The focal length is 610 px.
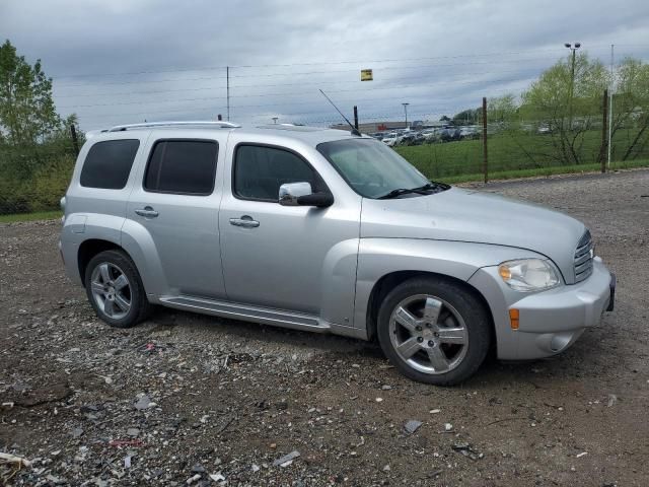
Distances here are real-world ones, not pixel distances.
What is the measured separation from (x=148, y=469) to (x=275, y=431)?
2.49ft

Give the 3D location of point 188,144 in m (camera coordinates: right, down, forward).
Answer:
(-1.18, -0.85, 5.27)

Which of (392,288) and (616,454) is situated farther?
(392,288)

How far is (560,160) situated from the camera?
68.1ft

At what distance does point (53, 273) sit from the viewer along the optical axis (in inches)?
328

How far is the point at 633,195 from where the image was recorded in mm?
12195

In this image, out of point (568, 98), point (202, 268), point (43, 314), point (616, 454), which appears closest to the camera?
point (616, 454)

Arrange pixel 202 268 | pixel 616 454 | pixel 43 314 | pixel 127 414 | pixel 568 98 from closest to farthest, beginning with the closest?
pixel 616 454, pixel 127 414, pixel 202 268, pixel 43 314, pixel 568 98

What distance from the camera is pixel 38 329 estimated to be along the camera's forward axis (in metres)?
5.88

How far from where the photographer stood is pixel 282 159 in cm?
483

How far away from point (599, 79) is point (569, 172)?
561cm

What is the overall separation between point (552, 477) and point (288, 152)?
2.93m

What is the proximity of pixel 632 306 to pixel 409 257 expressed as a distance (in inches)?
108

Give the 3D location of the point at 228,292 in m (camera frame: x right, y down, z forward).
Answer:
(-0.78, 0.40, 5.01)

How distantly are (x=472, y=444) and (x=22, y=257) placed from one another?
27.7 ft

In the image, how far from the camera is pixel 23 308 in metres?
6.60

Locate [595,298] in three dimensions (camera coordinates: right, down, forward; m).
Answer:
(1.77, 0.36, 3.99)

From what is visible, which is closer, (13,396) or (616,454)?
(616,454)

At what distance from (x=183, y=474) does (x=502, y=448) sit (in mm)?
1760

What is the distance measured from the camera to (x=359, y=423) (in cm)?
375

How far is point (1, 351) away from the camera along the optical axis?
5.30 metres

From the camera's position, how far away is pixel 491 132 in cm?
1872

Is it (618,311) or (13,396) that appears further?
(618,311)
